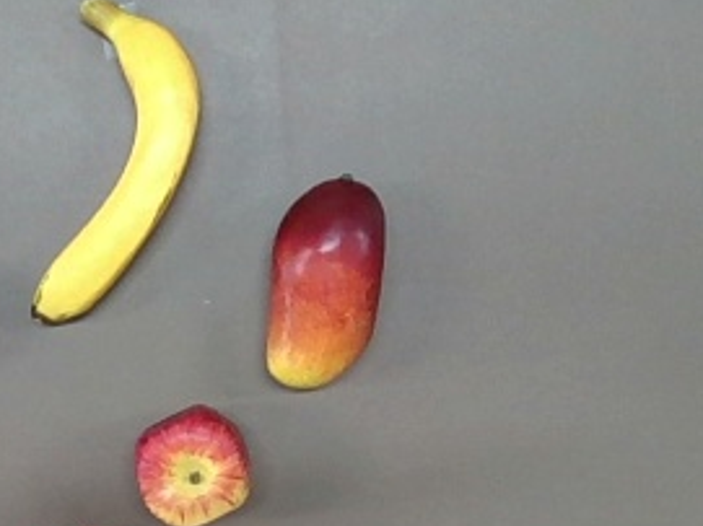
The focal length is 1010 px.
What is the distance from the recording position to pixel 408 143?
618mm

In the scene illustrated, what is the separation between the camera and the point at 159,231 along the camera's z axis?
59.8 centimetres

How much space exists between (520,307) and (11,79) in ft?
1.10

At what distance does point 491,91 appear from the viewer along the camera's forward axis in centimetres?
62.4

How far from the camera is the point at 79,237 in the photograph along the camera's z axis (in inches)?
22.13

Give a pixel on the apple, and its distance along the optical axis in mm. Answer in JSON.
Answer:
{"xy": [195, 470], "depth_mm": 547}

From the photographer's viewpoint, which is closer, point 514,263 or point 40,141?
point 40,141

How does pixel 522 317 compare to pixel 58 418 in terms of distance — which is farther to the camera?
pixel 522 317

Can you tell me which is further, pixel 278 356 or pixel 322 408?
pixel 322 408

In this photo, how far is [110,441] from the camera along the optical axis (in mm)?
597

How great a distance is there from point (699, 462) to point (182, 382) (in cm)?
31.9

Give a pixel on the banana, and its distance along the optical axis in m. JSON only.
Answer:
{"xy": [133, 161], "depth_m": 0.563}

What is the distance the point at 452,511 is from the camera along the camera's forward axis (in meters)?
0.63

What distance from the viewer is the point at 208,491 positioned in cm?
54.7

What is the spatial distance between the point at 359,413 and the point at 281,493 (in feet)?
0.23

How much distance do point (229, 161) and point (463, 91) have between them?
0.473 ft

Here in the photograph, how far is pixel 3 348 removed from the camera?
0.59m

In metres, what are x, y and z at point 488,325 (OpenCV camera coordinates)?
(0.081, 0.038, 0.628)

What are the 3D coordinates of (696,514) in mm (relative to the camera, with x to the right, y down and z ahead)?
(209, 156, 650)
